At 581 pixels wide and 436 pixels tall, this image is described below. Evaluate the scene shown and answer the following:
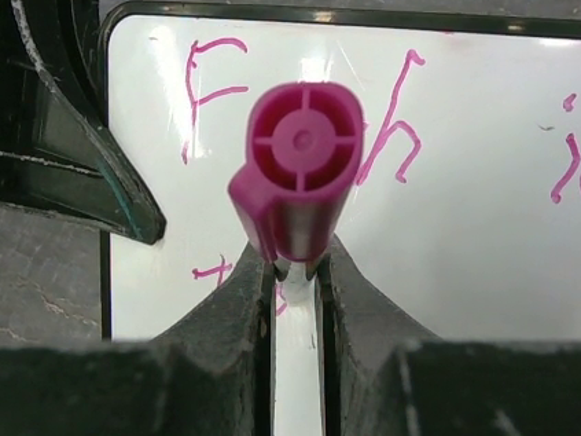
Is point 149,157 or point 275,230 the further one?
point 149,157

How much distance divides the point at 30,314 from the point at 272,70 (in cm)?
26.3

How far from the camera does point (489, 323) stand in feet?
0.603

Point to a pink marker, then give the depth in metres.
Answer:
[302, 161], 0.060 metres

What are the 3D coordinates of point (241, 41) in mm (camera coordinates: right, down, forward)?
(-19, -67, 200)

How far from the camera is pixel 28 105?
233 mm

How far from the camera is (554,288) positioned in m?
0.172

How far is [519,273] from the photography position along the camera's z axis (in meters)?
0.175

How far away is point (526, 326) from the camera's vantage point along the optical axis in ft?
0.587

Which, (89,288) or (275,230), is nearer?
(275,230)

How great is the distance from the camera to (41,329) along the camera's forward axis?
356 mm

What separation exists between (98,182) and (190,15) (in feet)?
0.267

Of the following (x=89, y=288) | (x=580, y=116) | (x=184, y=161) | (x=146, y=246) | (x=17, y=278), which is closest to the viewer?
(x=580, y=116)

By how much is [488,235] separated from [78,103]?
17.1 centimetres

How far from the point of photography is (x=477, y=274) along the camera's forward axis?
181 mm

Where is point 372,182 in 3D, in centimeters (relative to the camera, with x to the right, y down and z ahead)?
(2.9, -1.3, 19.0)

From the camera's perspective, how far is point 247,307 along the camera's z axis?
9.6cm

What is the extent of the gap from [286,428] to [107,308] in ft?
0.330
